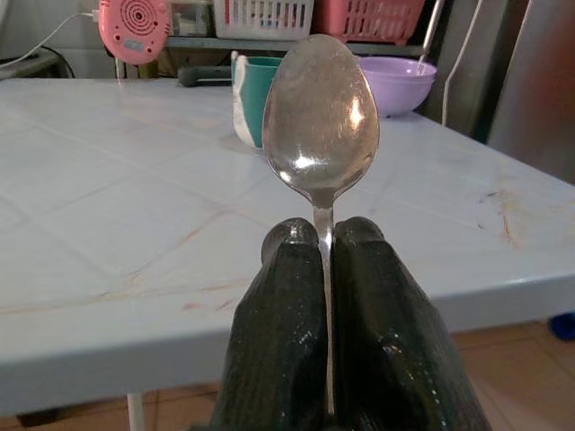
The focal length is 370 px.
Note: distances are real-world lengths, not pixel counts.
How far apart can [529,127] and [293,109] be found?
886mm

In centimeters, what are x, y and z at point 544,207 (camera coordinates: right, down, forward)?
(23.9, -0.3, 33.4)

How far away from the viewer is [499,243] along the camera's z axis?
275 millimetres

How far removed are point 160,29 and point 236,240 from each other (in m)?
0.65

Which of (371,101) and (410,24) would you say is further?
(410,24)

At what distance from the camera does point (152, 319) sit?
19.0 centimetres

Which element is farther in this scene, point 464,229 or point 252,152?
point 252,152

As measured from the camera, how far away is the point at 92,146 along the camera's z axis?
1.335 ft

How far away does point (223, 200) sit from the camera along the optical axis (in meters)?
0.31

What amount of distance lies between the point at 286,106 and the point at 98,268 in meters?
0.17

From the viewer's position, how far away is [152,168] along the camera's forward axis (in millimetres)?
361

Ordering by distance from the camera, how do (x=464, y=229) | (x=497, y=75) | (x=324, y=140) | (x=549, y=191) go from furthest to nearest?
1. (x=497, y=75)
2. (x=549, y=191)
3. (x=464, y=229)
4. (x=324, y=140)

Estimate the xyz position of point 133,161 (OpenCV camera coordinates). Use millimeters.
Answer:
(-157, -51, 375)

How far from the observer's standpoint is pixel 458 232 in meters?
0.29

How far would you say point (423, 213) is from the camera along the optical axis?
0.31 metres

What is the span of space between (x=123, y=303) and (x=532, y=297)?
0.838 ft

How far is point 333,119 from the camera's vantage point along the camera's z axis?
0.384 ft

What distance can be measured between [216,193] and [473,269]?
0.21m

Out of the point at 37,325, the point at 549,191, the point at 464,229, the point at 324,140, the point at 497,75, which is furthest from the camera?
the point at 497,75

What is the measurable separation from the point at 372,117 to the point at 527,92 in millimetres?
868

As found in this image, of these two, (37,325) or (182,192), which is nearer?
(37,325)

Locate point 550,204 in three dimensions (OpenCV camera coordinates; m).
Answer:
(0.248, -0.006, 0.340)

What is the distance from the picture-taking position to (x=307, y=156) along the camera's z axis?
0.12m
